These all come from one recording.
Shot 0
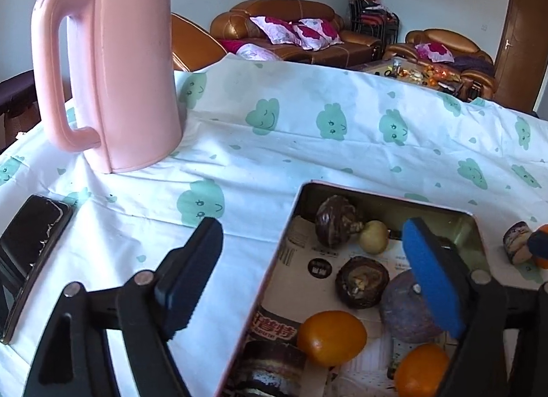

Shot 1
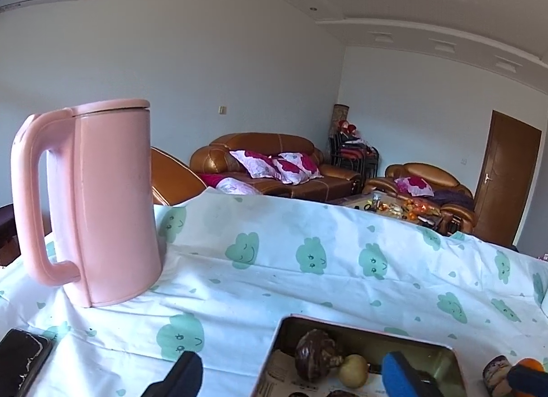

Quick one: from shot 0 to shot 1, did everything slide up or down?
down

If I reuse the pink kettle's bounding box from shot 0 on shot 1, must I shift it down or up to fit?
down

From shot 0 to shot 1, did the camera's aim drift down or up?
up

